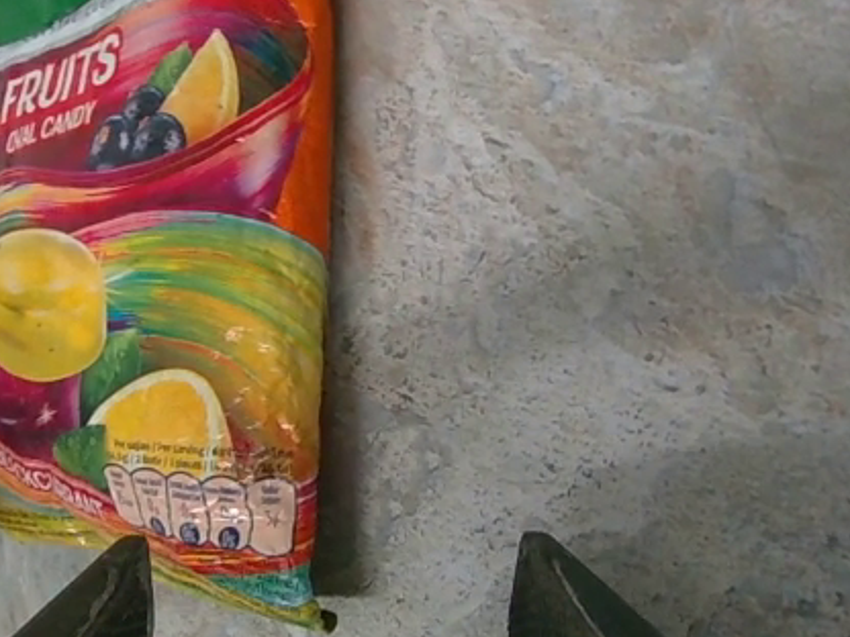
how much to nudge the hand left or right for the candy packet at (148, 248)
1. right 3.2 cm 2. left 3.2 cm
2. left 3.2 cm
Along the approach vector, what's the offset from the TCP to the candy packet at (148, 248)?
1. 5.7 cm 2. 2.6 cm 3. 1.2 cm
1. 5.7 cm
